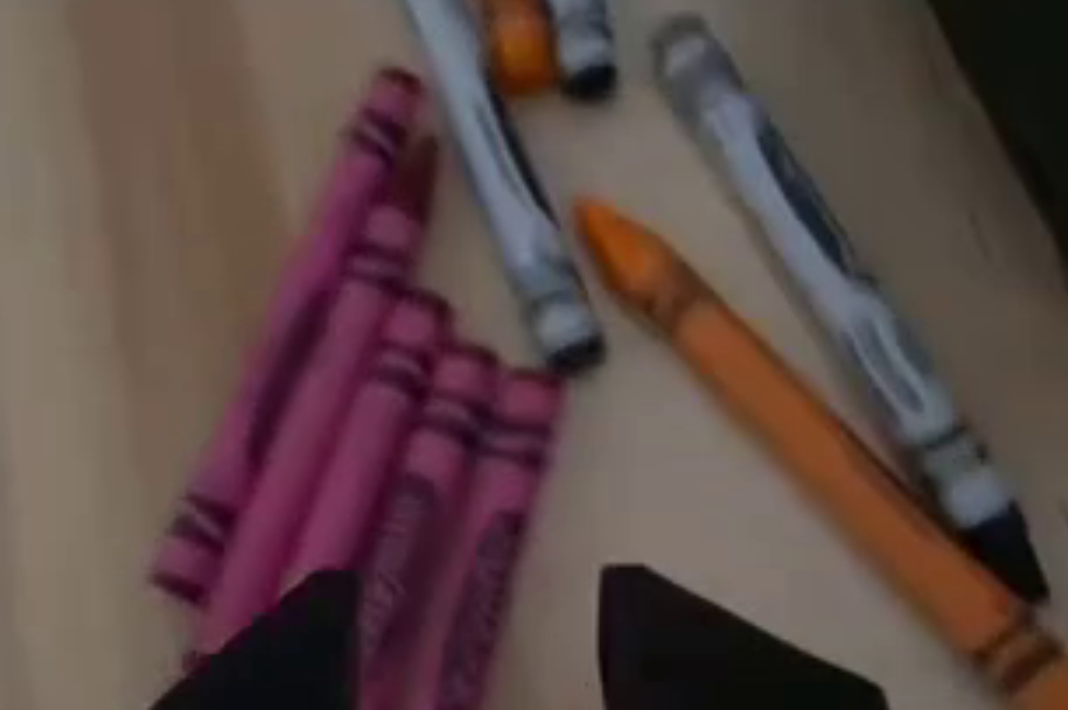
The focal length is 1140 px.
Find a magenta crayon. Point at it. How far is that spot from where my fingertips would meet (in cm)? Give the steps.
Where the fingertips would meet: pixel (505, 624), depth ≈ 11.0 cm
Magenta crayon: pixel (187, 568), depth ≈ 15.1 cm
Ahead = object depth − fingertip depth = 15.1 − 11.0 = 4.1 cm
Right of the fingertips ≈ -3.8 cm
Down from the fingertips ≈ 0.0 cm
Total distance = √(ahead² + right² + down²) = √(4.1² + (-3.8)² + 0.0²) = 5.6 cm
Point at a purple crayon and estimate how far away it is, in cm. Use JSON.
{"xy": [379, 260], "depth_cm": 15.9}
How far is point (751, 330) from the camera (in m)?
0.151
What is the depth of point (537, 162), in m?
0.166
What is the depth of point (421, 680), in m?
0.144
